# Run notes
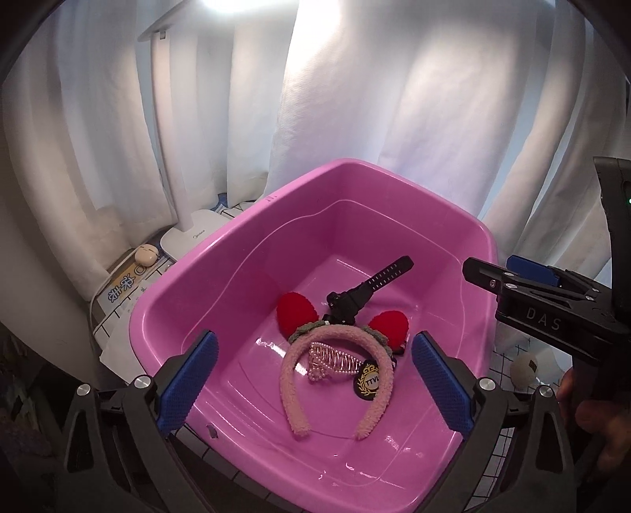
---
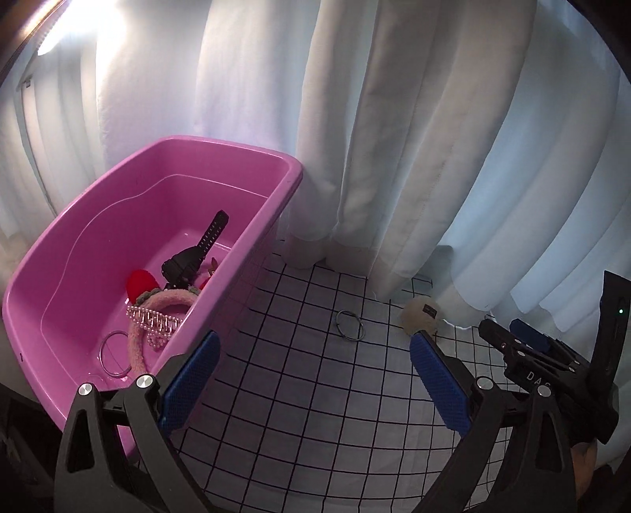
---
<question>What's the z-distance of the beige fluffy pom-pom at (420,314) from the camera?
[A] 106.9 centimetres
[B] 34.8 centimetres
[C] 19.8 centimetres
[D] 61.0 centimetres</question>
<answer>B</answer>
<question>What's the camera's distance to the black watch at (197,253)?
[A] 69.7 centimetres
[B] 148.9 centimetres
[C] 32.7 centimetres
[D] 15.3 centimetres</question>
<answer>C</answer>
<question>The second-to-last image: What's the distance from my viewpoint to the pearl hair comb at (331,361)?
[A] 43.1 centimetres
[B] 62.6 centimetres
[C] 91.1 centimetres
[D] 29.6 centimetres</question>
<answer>D</answer>
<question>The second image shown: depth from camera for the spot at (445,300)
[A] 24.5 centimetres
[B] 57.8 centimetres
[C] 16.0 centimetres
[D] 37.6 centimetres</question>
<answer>D</answer>
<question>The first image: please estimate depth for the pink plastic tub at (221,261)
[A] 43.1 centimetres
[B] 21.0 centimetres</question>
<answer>B</answer>
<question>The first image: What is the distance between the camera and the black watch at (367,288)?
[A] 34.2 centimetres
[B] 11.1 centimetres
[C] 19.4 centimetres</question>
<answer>A</answer>
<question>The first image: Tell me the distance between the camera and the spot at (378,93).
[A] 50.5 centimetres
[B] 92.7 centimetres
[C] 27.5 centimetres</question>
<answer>C</answer>
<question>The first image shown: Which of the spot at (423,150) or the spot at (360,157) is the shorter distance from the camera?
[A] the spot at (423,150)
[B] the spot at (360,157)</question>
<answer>A</answer>
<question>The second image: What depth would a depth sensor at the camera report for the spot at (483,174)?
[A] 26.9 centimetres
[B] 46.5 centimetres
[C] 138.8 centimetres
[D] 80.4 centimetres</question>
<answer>A</answer>
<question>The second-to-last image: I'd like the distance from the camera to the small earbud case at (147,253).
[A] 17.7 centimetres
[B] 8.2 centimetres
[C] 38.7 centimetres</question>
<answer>C</answer>
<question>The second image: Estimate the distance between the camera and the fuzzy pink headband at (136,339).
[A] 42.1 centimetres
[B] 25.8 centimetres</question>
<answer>B</answer>
